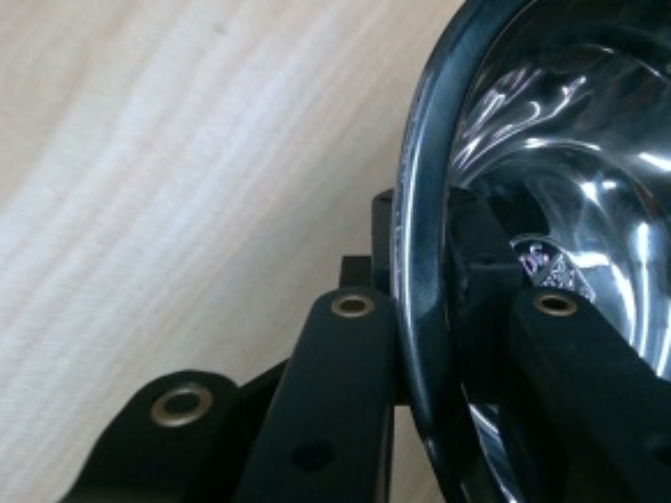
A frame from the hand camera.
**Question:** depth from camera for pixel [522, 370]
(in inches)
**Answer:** 2.7 inches

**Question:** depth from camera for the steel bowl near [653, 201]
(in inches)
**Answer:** 5.7 inches

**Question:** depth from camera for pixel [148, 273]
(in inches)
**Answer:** 6.4 inches

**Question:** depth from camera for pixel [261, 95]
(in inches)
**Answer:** 7.1 inches

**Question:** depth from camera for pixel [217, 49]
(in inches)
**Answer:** 7.3 inches

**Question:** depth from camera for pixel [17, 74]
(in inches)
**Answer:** 7.0 inches

